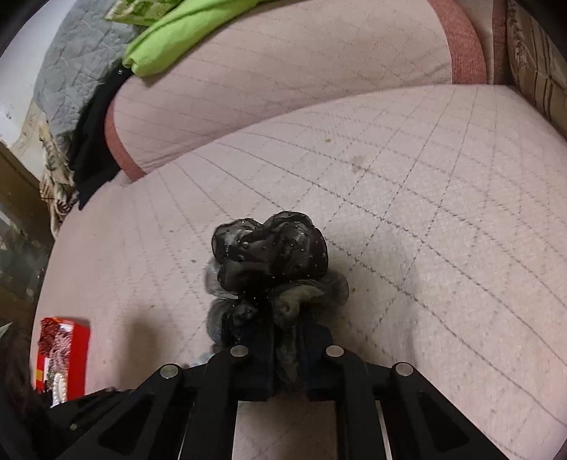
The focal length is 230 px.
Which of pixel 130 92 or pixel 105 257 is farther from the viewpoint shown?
pixel 130 92

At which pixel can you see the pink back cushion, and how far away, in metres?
(285, 78), 0.283 metres

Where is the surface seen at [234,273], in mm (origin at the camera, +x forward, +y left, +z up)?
(101, 23, -20)

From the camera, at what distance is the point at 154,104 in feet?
1.042

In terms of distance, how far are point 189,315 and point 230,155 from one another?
7.93 inches

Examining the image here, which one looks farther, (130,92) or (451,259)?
(130,92)

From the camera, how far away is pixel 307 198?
0.611 ft

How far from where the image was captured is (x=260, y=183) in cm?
22.0

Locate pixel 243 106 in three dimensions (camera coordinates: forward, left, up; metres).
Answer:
(0.320, 0.063, 0.198)

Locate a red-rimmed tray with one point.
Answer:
(62,347)

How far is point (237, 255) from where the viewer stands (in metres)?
0.101

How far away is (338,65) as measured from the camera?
0.259 m

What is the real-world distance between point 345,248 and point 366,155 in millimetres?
96

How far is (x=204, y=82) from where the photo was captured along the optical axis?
29.2cm

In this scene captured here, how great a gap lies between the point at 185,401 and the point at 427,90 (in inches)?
15.37

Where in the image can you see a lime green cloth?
(197, 26)

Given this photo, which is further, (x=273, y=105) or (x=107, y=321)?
(x=273, y=105)

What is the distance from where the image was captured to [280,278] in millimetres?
105

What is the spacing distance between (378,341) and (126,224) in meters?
0.374

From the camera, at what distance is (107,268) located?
26.4 centimetres
